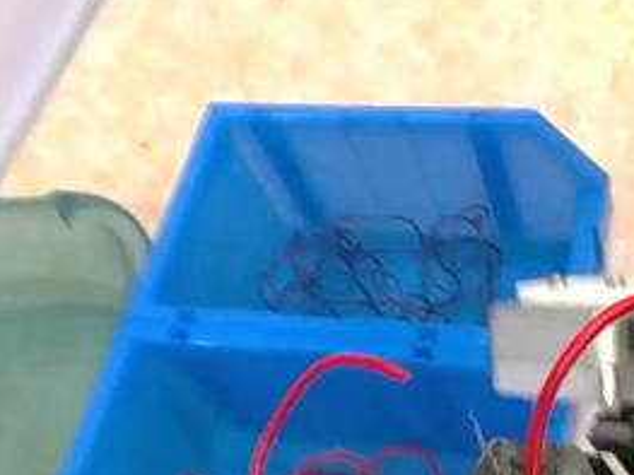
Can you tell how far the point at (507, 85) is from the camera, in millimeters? Looks like 749 millimeters.
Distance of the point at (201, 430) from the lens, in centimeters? 63.5 centimeters from the camera.
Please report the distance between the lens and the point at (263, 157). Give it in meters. 0.672 meters, roughly.
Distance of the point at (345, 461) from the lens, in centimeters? 61.5 centimeters, roughly.
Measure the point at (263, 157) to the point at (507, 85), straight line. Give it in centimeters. Roughly 19.4 centimeters in a straight line.
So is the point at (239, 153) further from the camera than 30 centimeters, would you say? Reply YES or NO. YES.
